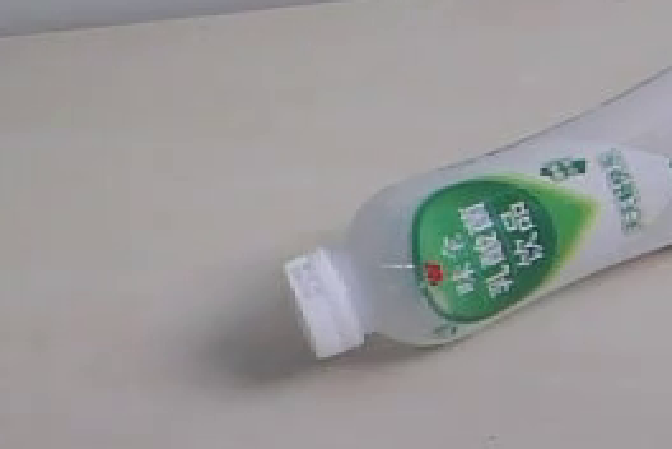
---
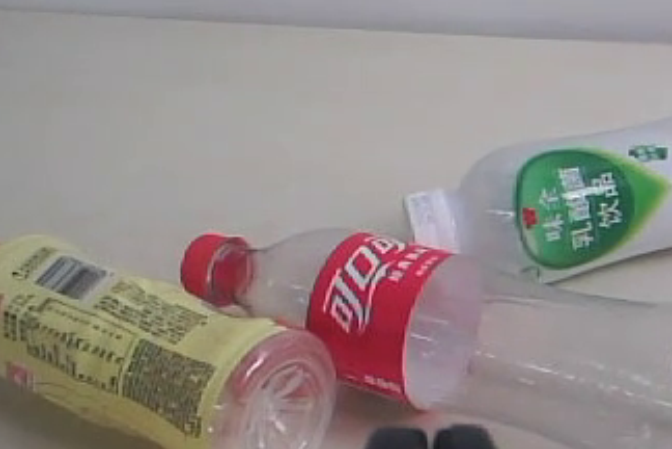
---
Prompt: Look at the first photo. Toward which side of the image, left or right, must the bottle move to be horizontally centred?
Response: Left

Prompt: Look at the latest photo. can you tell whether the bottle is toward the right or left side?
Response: Left

